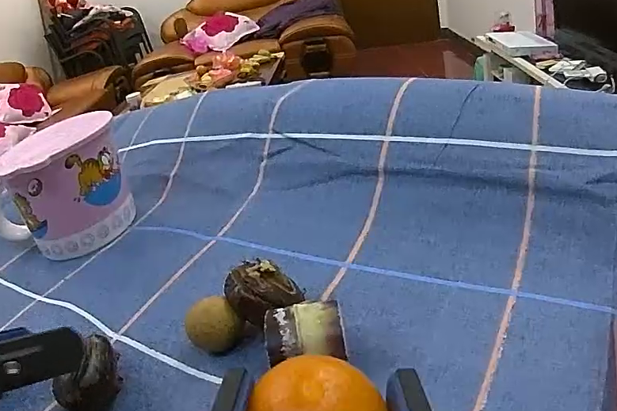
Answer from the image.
gripper opening for the small brown-green fruit at <212, 325> = 25 mm.
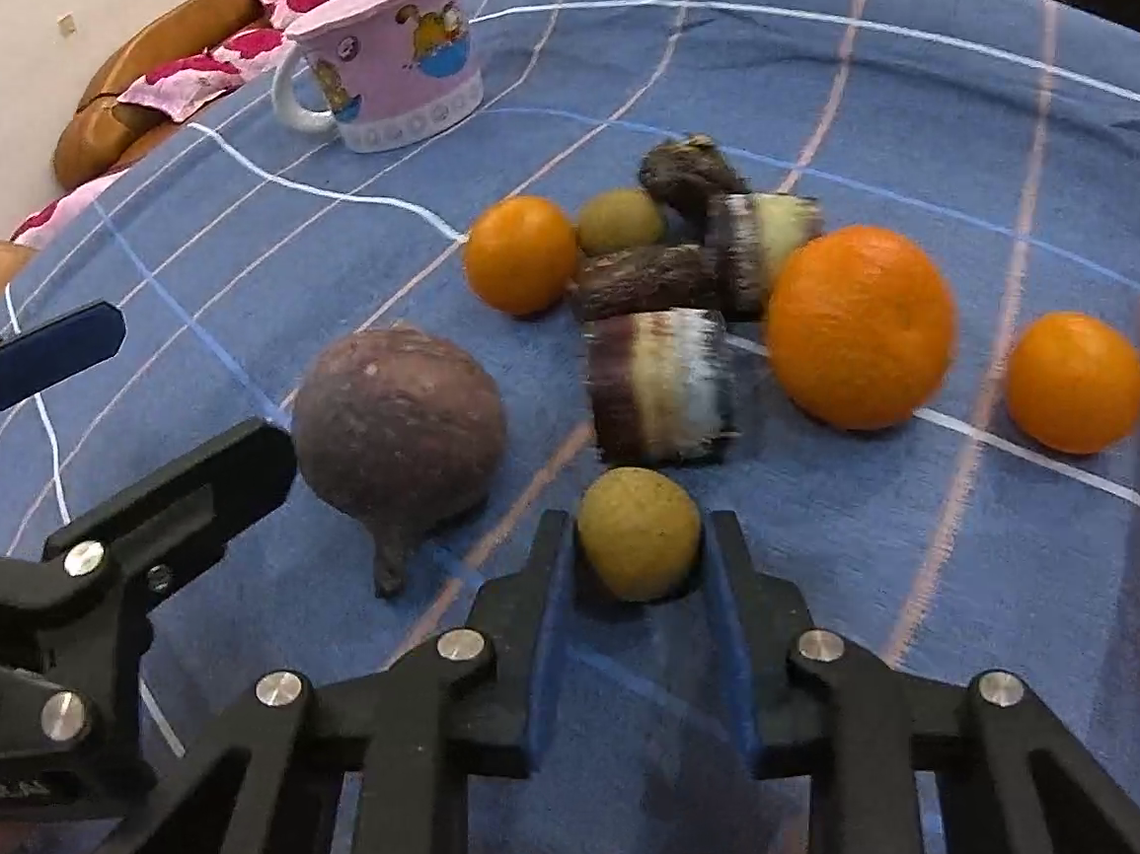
gripper opening for the small tan-yellow fruit at <639, 529> = 26 mm.
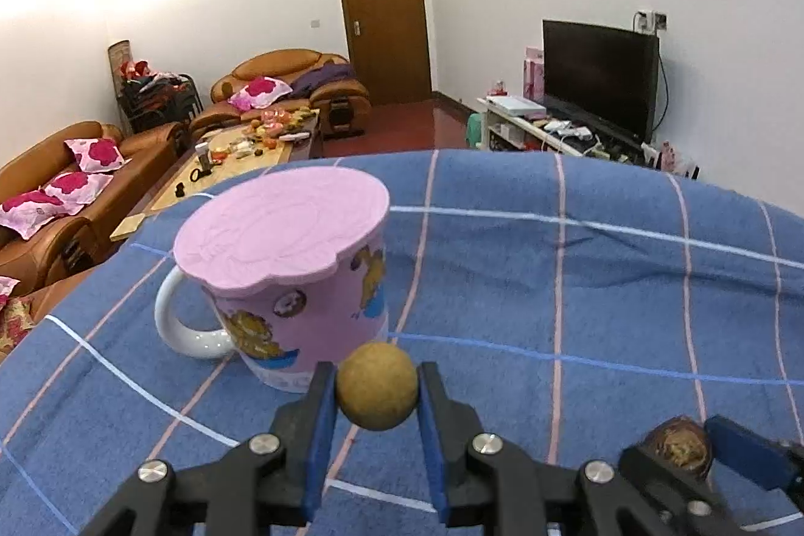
gripper opening for the small tan round fruit at <378, 390> = 24 mm.
